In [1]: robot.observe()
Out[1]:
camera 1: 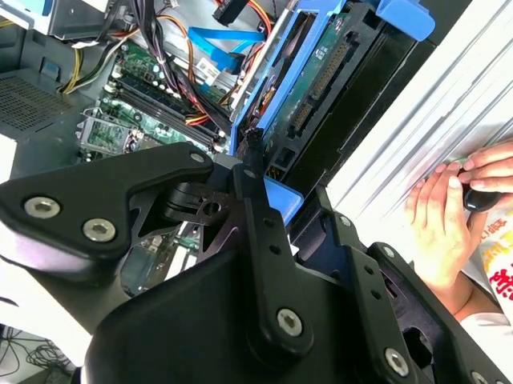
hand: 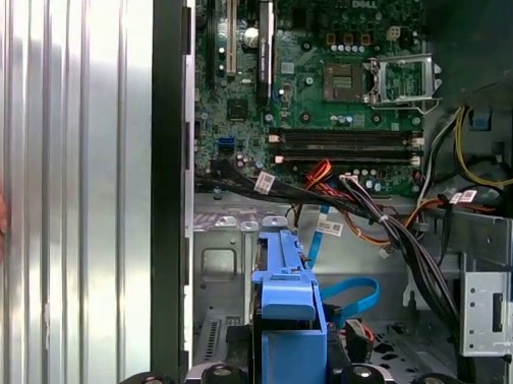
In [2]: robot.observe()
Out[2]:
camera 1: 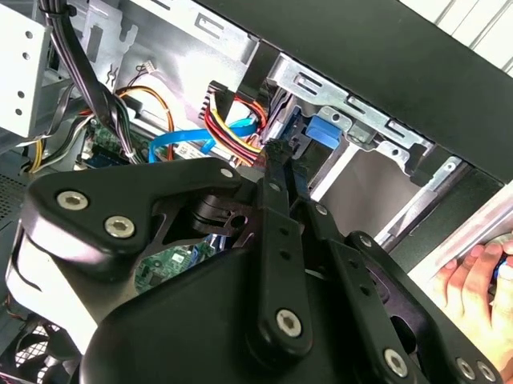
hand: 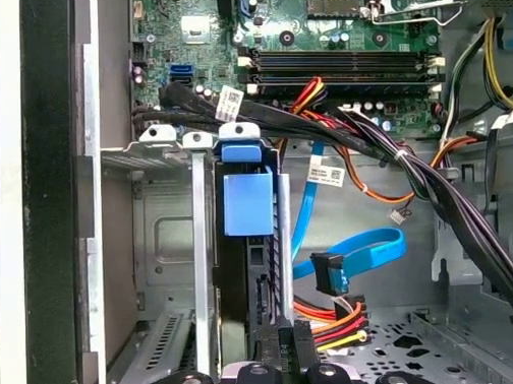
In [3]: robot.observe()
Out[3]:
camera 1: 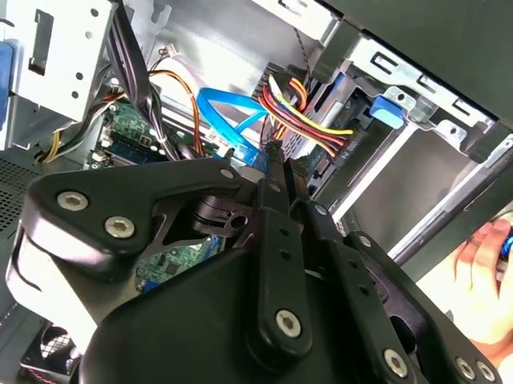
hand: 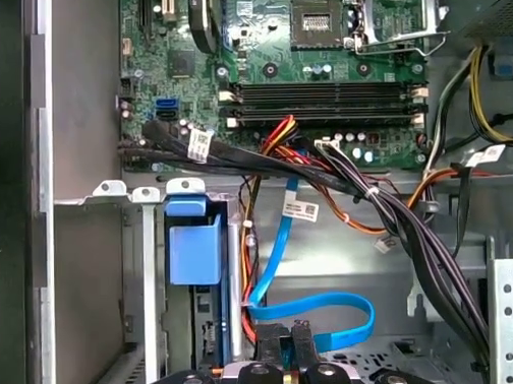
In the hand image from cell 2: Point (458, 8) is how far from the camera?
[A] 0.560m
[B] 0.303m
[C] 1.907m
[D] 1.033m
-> [B]
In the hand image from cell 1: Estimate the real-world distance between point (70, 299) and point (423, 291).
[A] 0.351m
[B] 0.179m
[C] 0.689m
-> [A]
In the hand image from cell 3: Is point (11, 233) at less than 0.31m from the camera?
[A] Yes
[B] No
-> [A]
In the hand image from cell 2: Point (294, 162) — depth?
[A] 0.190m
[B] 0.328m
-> [B]
